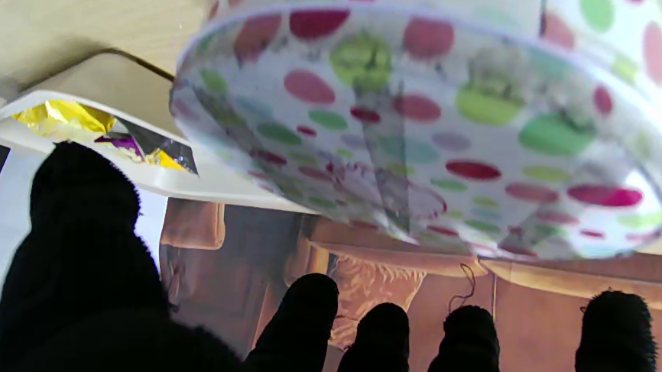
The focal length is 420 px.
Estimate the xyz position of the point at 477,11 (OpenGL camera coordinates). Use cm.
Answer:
(2.4, 2.9, -7.1)

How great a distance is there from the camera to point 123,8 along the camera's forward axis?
0.692 ft

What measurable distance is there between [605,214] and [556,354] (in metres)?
0.669

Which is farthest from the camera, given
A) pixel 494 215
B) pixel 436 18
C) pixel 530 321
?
pixel 530 321

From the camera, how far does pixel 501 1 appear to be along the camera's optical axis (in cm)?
7.2

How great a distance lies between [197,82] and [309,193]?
0.071 metres

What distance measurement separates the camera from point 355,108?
0.277 feet

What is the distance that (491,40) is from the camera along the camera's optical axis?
0.070 metres

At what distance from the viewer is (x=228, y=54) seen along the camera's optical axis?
8.1 centimetres

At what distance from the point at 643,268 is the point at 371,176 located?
62.8cm

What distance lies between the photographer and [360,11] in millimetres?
73

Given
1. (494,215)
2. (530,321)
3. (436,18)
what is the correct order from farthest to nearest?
(530,321) > (494,215) > (436,18)

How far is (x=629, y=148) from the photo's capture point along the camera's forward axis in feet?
0.249

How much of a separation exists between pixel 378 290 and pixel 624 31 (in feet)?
2.659

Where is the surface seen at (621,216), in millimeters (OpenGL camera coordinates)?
(65, -7, -98)

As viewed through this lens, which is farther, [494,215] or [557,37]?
[494,215]

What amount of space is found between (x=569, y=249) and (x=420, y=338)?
0.733 metres

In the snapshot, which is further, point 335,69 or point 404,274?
point 404,274

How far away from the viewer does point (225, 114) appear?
10.6cm

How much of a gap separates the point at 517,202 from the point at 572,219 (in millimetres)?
14

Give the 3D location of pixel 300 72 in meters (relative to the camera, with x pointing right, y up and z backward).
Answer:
(-0.006, 0.021, -0.078)

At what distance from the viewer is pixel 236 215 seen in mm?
967
